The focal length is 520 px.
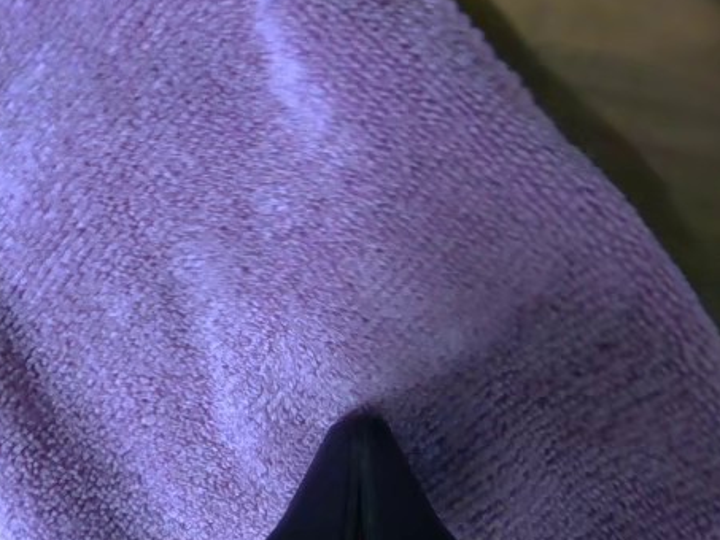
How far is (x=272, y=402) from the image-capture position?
0.098m

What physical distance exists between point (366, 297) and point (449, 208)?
21mm

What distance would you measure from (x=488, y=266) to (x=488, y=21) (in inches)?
1.57

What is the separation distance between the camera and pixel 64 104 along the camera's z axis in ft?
0.322

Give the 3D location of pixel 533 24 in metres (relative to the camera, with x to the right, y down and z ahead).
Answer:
(0.028, -0.039, 0.082)

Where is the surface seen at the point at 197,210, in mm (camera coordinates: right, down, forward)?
(-30, -11, 96)

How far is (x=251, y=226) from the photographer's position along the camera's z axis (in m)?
0.095

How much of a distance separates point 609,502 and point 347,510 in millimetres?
52

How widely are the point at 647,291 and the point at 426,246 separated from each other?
0.036 meters

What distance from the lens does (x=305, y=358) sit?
0.096 metres

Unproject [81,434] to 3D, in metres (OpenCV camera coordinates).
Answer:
(-0.058, 0.035, 0.107)

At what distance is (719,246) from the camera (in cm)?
8.2

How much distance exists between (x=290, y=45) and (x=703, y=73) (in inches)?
2.59

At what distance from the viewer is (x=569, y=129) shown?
0.275 feet

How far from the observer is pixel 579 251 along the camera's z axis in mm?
84

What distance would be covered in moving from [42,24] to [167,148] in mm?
34

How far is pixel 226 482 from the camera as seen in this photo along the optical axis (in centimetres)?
10.2

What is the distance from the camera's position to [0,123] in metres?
0.101
